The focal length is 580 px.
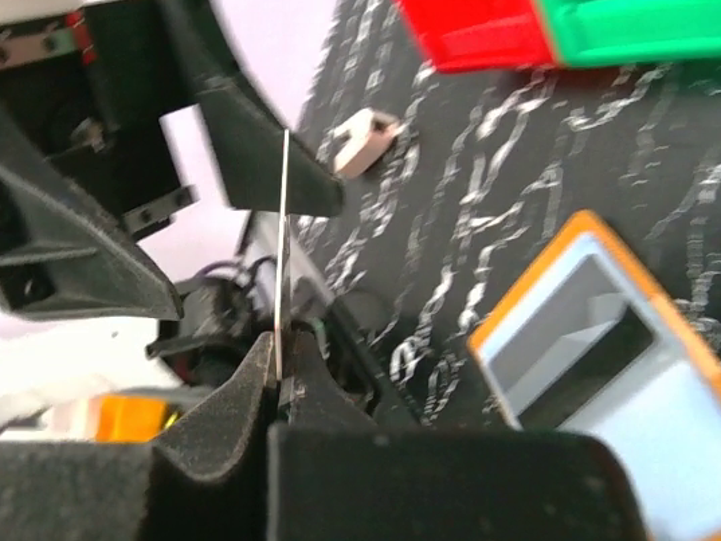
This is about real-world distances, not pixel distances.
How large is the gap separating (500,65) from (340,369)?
267 millimetres

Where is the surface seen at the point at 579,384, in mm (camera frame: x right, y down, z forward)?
(98, 52, 271)

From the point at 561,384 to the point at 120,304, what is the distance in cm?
20.1

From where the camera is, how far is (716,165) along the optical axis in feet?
0.808

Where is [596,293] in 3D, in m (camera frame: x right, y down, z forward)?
(0.106, 0.010, 0.272)

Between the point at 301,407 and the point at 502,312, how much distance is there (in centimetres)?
24.8

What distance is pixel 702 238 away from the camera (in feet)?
0.806

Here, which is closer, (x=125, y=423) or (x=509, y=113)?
(x=509, y=113)

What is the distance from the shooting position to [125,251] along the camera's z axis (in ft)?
0.583

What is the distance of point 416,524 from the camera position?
31 mm

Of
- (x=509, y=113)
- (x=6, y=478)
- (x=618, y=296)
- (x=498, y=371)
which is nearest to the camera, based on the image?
(x=6, y=478)

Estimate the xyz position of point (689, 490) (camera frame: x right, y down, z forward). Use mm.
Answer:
(118, 79, 217)

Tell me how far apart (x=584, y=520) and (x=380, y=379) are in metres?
0.413

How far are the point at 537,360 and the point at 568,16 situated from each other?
160 mm

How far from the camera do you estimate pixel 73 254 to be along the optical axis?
189mm

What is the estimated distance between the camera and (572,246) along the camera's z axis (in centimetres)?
28.9

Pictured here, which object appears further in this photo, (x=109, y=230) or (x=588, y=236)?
(x=588, y=236)

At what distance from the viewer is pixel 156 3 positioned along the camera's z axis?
0.800 feet

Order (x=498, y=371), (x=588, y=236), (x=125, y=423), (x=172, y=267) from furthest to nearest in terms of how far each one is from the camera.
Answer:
1. (x=172, y=267)
2. (x=125, y=423)
3. (x=498, y=371)
4. (x=588, y=236)

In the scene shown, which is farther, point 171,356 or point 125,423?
point 125,423

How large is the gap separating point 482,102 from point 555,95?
6.5 centimetres

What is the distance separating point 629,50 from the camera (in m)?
0.253

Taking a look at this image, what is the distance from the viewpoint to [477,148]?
387mm
